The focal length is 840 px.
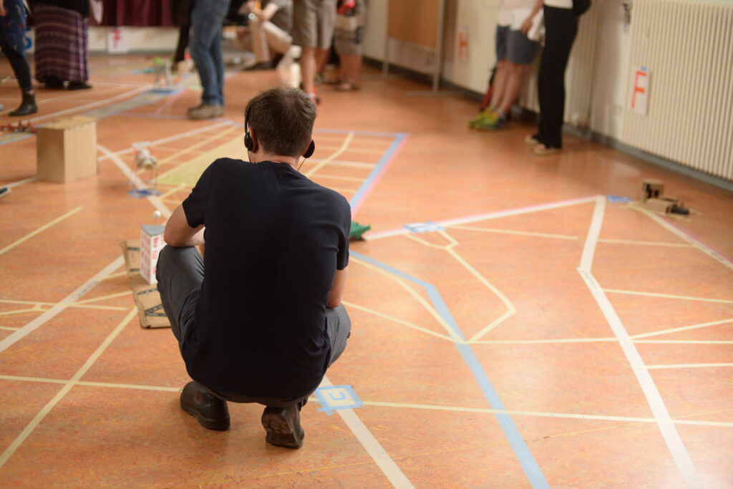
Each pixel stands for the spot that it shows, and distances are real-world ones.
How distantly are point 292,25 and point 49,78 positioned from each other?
86.1 inches

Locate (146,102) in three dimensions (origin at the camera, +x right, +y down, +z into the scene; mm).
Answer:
(-1871, -1211, 7141)

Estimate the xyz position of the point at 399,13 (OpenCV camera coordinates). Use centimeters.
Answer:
(36, -252, 915)

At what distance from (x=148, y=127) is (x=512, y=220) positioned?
3021 mm

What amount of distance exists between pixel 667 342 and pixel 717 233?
1496 mm

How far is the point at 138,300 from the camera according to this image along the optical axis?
311 centimetres

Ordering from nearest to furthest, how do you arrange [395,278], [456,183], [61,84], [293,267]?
1. [293,267]
2. [395,278]
3. [456,183]
4. [61,84]

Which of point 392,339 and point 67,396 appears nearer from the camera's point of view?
point 67,396

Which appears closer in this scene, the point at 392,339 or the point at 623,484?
the point at 623,484

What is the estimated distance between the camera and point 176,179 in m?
4.78

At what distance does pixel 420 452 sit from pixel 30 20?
7978 mm

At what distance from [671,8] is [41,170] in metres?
3.89

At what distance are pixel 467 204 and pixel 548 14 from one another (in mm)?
1739

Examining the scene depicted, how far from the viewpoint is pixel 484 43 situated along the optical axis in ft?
25.6

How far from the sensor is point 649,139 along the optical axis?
556 cm

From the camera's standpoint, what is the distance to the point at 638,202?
4.71 m

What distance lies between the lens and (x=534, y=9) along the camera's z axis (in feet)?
19.7

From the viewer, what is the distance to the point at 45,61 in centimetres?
726

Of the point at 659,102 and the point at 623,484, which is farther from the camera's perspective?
the point at 659,102

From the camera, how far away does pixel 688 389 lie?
8.76 feet

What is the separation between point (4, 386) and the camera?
2.49 metres

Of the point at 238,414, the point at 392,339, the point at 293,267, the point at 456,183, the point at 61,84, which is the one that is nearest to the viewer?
the point at 293,267

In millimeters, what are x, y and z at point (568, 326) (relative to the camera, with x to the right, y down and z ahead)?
(748, 306, 3121)
